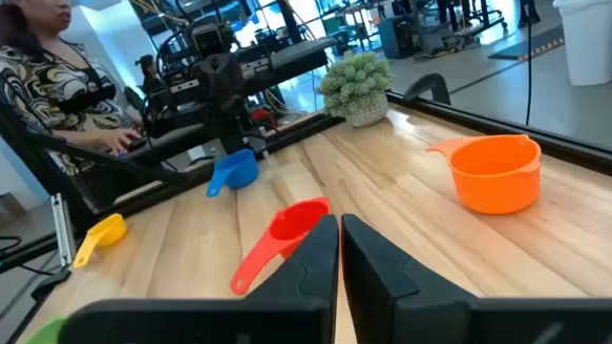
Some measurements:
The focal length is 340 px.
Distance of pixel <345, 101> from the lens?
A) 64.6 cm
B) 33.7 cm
A

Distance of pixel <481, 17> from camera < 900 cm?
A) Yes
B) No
A

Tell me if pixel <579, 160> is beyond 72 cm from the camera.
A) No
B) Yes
A

